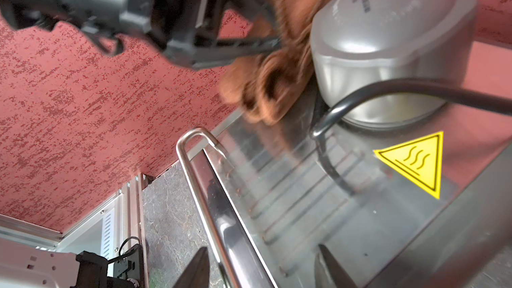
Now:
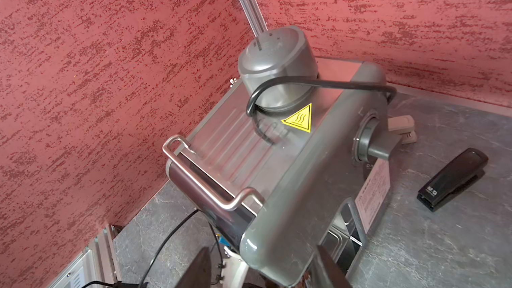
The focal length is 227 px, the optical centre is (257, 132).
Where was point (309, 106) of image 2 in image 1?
[437, 137]
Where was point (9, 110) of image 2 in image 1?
[47, 45]
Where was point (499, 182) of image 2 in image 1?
out of view
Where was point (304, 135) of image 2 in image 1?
[423, 200]
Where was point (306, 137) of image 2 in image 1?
[431, 209]
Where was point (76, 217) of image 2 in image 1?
[110, 161]
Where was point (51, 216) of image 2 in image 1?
[88, 156]
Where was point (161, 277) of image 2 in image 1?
[180, 245]
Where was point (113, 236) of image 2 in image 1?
[143, 186]
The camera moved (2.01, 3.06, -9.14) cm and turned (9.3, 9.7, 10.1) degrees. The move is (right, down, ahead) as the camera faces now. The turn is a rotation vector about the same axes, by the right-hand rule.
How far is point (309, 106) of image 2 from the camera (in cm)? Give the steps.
Match in image 1: (437, 137)
Lens distortion: small
With the camera's turn undone = (437, 137) rotated by (-9.3, -9.7, -10.1) degrees = (384, 146)
Shift in x = 384 - 309 = 75 px
Pixels from centre = 384 - 257 = 127 px
Depth = (focal length · move right - pixels from centre · move ahead) / shift = (227 · 2.01 - 127 · (-9.14)) / 75 = (456.27 - (-1160.78)) / 75 = 1617.05 / 75 = 21.6 cm
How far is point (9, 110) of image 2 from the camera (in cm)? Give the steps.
Match in image 1: (47, 45)
Lens distortion: small, but non-square pixels can throw off triangulation
Depth ≈ 46.3 cm
